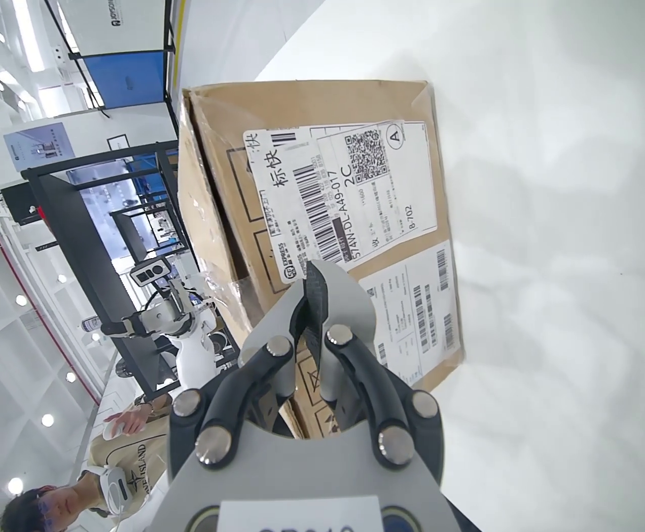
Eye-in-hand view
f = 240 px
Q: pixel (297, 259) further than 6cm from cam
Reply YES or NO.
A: YES
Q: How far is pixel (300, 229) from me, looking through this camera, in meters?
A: 0.137m
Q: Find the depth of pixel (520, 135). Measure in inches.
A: 5.2in
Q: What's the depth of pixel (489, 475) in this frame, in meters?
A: 0.248m
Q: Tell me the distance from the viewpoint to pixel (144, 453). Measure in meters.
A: 0.772m
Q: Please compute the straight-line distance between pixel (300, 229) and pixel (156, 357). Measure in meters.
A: 1.127m
